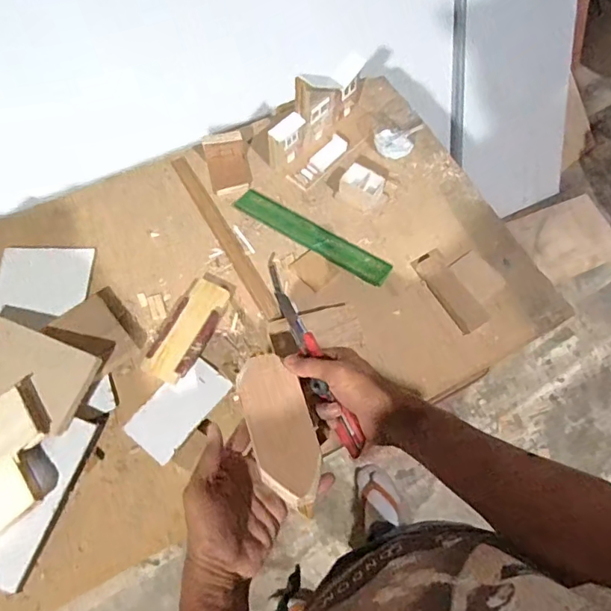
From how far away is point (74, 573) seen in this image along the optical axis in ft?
1.821

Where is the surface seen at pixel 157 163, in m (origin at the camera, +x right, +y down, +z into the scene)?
(-0.240, -0.232, 0.803)

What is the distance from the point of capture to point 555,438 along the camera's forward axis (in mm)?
1457

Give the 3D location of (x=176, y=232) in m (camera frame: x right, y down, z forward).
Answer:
(-0.193, -0.109, 0.740)

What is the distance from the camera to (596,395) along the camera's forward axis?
1.521 meters

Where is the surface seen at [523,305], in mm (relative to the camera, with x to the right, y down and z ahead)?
(320, 1, 723)

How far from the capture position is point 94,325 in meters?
0.653

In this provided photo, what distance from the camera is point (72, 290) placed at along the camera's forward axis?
69.0cm

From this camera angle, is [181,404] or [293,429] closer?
[293,429]

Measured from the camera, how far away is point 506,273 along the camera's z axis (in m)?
0.739

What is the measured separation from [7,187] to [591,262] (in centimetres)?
176.8

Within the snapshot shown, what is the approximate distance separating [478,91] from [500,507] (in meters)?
1.684

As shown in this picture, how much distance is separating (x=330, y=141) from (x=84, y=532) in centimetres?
66.2

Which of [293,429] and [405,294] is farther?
[405,294]

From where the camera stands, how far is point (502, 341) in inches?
27.64

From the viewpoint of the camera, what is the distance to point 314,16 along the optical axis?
1210 millimetres

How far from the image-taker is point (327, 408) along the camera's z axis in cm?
51.1

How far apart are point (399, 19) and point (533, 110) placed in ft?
2.396

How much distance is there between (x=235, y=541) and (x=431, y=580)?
6.84 inches

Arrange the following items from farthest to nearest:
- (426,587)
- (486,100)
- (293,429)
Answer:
1. (486,100)
2. (293,429)
3. (426,587)

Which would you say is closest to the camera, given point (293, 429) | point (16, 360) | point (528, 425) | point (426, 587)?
point (426, 587)

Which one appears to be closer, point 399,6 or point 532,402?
point 399,6

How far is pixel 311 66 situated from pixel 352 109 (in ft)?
1.550
